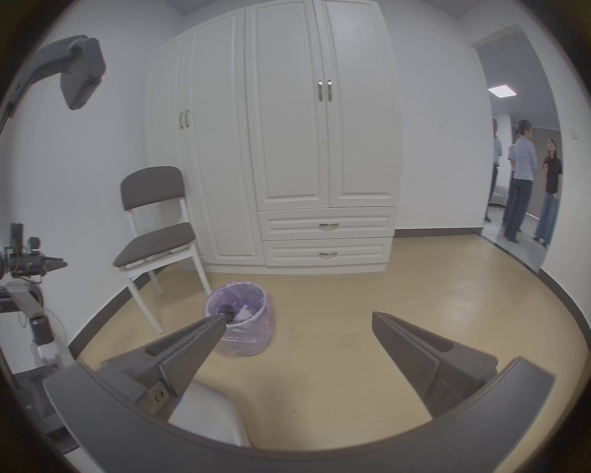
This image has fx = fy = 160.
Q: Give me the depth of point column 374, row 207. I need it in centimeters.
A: Depth: 81.2 centimetres.
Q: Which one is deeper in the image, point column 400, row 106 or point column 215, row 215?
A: Point column 215, row 215 is further away.
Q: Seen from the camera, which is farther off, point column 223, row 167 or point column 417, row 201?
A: It would be point column 417, row 201.
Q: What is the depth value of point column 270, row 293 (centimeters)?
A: Around 90.1 centimetres.
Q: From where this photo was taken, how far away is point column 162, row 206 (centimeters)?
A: 91.6 centimetres, roughly.
